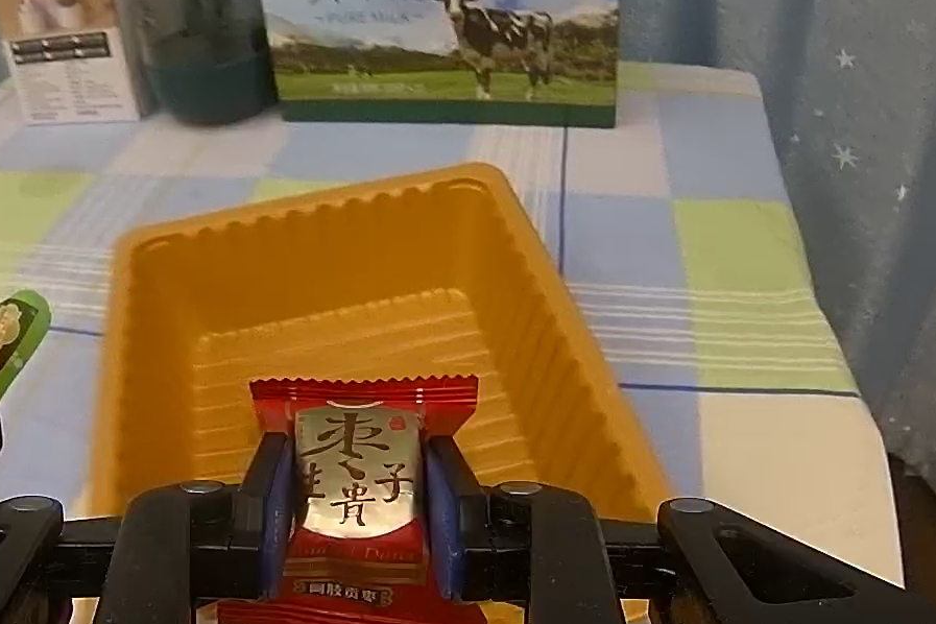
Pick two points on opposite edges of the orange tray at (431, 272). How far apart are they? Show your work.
Real size ≈ 22.4 cm
Edge pixels: (106, 336), (595, 341)
Size in pixels = sqrt((595 - 106)^2 + (341 - 336)^2) = 489 px
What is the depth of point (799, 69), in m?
0.69
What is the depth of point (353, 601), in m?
0.12
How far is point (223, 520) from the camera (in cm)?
9.8
